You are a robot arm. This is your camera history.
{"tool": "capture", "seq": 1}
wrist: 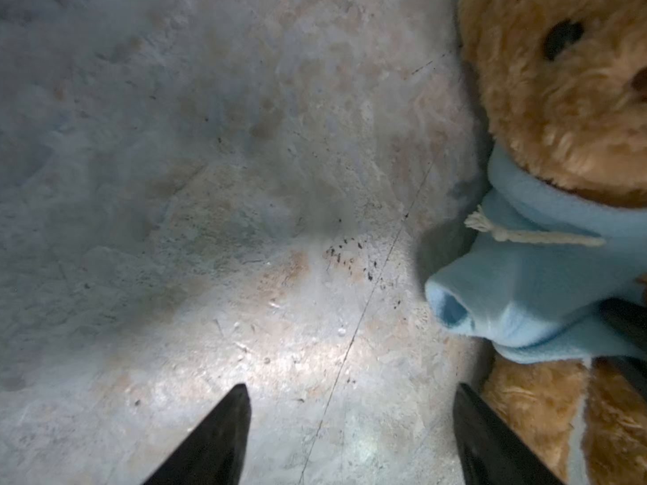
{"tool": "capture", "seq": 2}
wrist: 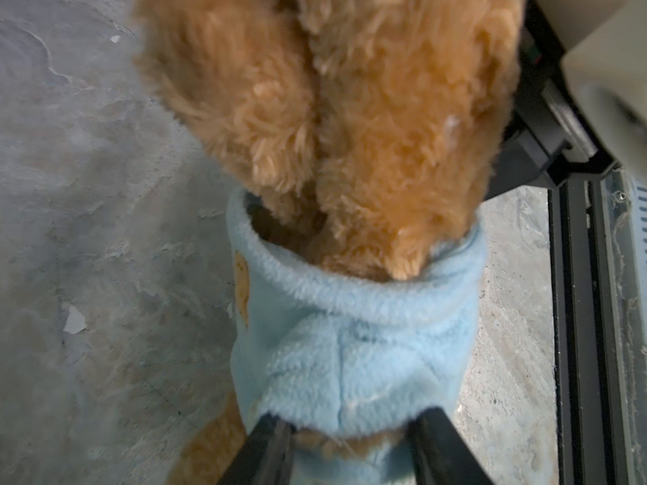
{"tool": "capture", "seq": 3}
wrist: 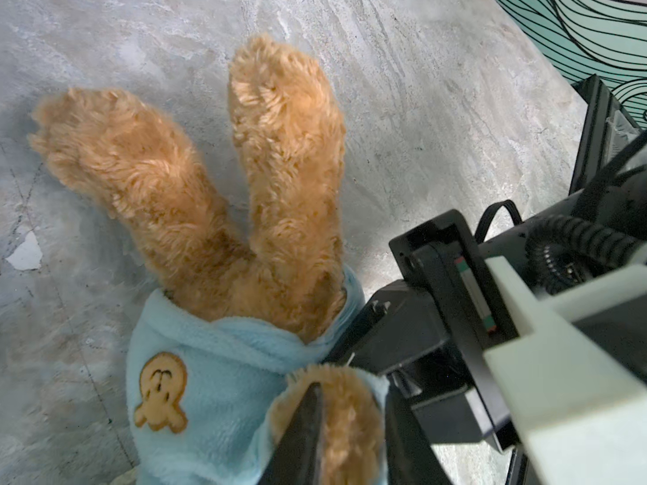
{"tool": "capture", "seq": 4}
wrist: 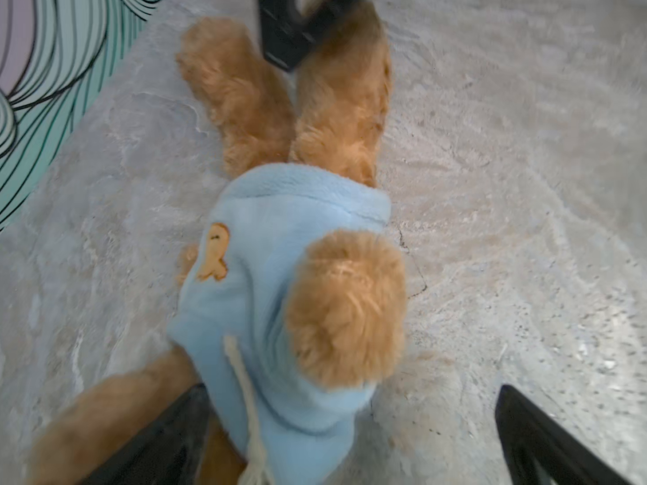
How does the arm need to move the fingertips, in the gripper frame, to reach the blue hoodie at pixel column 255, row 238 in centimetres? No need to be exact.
Left by 4 cm; up by 2 cm; forward by 6 cm
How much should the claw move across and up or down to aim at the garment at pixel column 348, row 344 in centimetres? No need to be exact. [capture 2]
Left by 0 cm; up by 3 cm
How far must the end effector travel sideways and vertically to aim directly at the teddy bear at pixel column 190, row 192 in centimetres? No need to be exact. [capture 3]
Left by 8 cm; up by 3 cm
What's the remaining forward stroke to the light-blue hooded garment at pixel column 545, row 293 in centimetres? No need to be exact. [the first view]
6 cm
